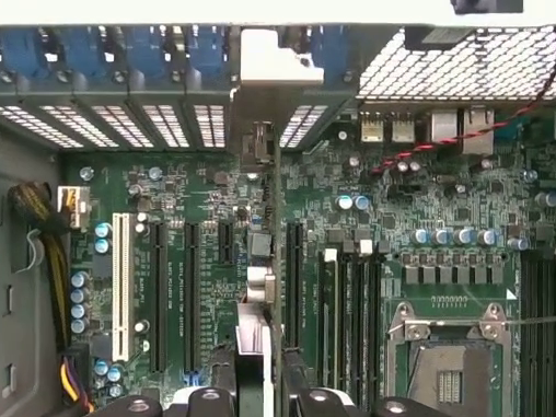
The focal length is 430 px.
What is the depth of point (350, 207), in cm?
26.1
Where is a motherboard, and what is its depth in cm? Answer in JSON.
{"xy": [401, 257], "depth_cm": 26.1}
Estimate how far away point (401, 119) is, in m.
0.246
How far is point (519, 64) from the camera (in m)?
0.175
